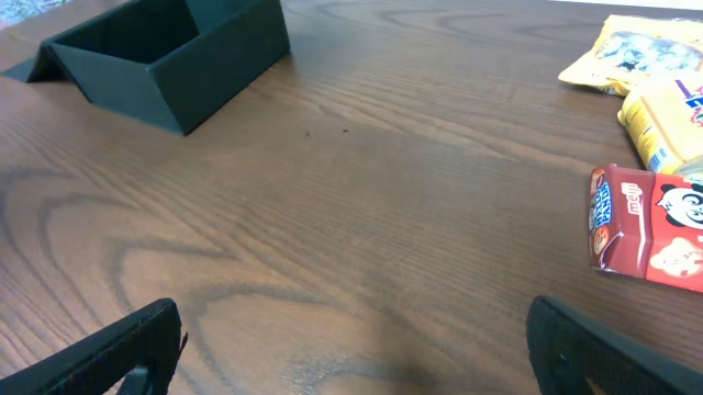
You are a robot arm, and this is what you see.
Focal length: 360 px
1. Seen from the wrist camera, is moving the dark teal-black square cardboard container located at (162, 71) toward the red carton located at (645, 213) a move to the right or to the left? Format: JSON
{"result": "right"}
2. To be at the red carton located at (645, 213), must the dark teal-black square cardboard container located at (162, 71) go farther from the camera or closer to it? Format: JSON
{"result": "closer"}
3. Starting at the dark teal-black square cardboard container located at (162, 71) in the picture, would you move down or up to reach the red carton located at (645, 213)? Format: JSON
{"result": "down"}
